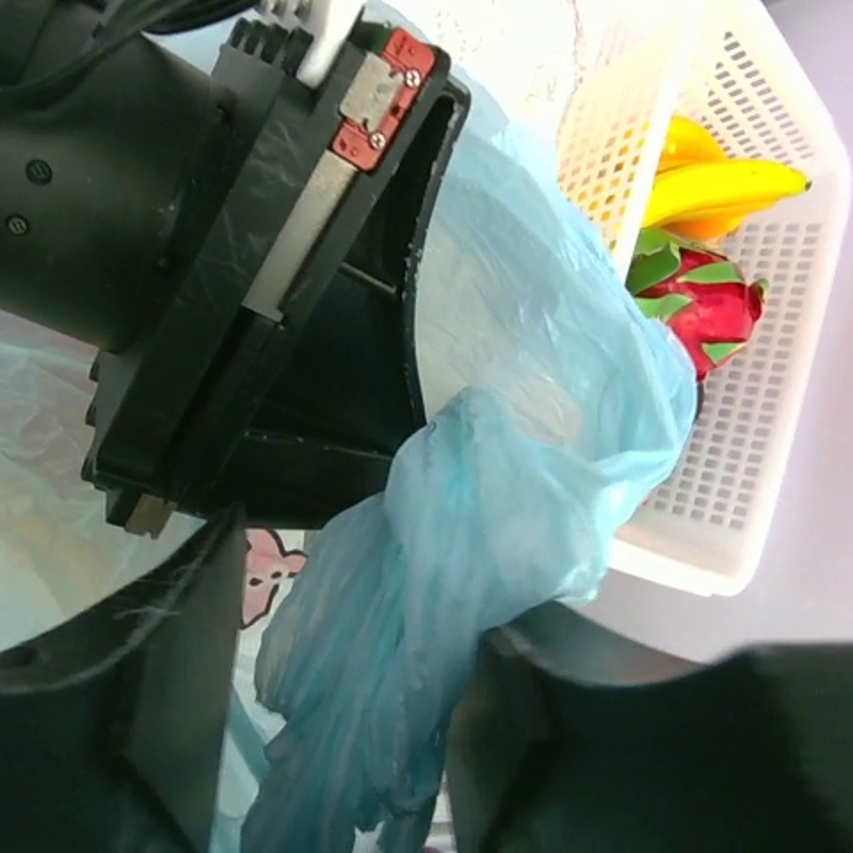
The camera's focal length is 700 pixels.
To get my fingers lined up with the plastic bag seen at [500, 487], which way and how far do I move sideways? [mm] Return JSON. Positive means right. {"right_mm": 29}
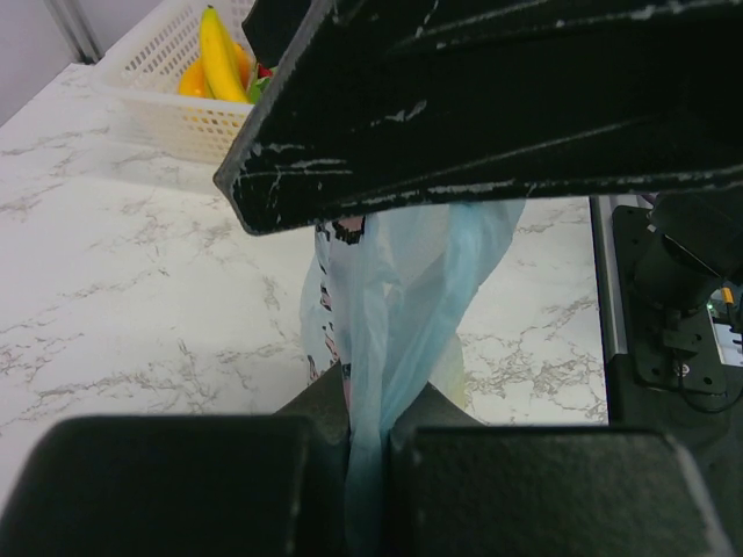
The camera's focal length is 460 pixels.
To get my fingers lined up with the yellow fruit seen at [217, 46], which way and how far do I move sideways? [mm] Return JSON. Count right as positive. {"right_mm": -161}
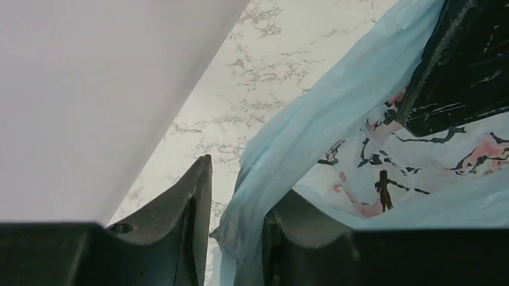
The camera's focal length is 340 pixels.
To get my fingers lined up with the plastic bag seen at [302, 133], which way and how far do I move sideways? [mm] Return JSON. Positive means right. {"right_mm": 23}
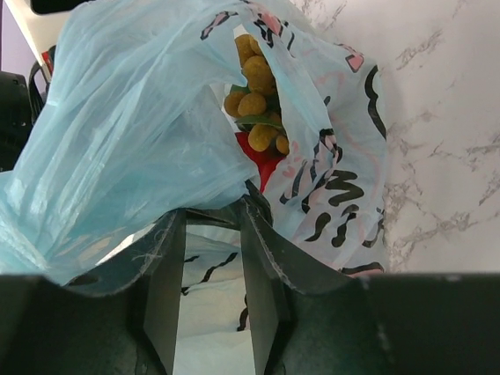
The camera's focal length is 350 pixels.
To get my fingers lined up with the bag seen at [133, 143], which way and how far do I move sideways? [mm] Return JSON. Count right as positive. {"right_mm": -29}
